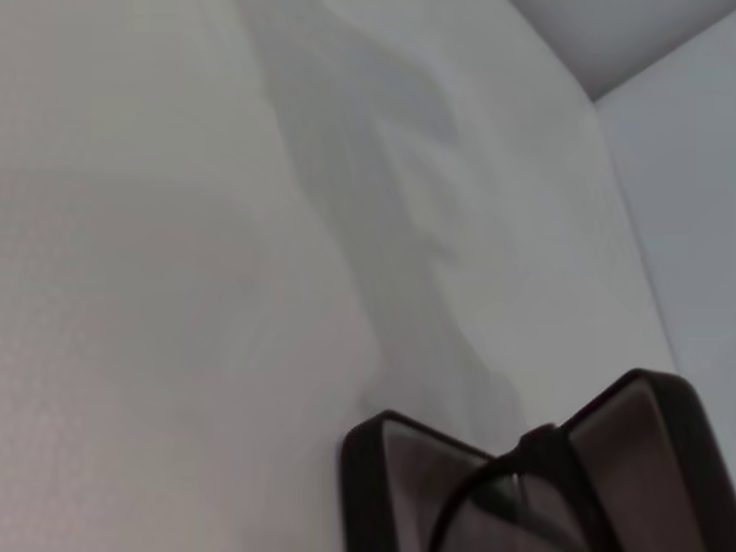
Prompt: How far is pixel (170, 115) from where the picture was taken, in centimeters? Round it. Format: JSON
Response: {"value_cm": 28}

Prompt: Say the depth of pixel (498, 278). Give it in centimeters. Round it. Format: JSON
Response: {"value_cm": 42}

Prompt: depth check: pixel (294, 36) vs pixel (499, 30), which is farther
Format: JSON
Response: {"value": "pixel (499, 30)"}

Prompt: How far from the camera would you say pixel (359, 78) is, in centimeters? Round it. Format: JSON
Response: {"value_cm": 40}

